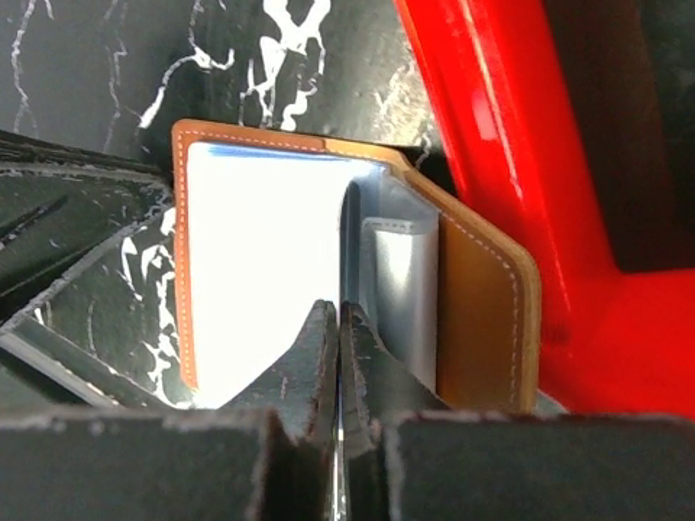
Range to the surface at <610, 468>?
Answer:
33mm.
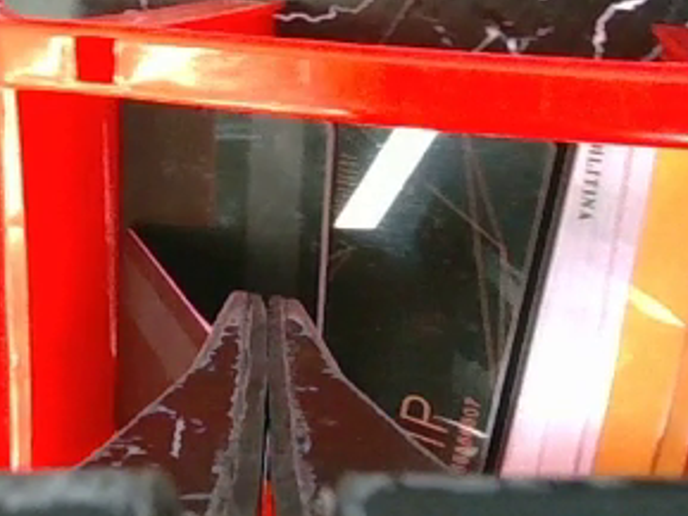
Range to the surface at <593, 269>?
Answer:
188mm.
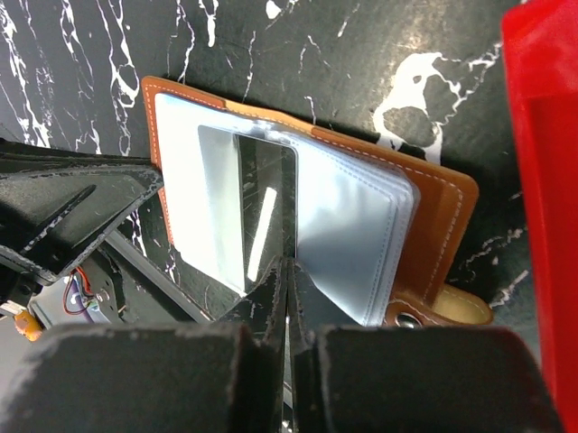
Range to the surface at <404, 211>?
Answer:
104mm.
